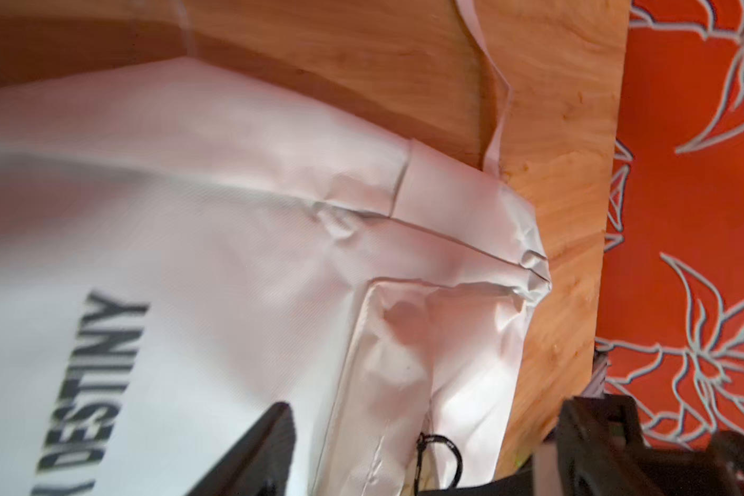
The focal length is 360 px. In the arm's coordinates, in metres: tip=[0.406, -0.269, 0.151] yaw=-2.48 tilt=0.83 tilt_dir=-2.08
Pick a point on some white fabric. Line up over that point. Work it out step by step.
White fabric: pixel (335, 267)
Going straight down, the gripper lands at: (259, 303)
Gap right in the image ≈ 0.041 m
Gap up in the image ≈ 0.007 m
Image right, in the arm's axes = (cos(yaw), sin(yaw)) = (cos(-2.48), sin(-2.48)) = (-0.789, -0.614)
Image up, in the arm's axes = (-sin(yaw), cos(yaw)) = (0.614, -0.789)
Move = gap right × image right + gap up × image up = 0.041 × (-0.789, -0.614) + 0.007 × (0.614, -0.789) = (-0.028, -0.031) m
Target = tip + move = (0.406, -0.269) + (-0.028, -0.031) = (0.378, -0.300) m
Length of the move = √((-0.028)² + (-0.031)²) = 0.042 m
Already lined up (within 0.02 m)? 0.042 ≥ 0.02, so no
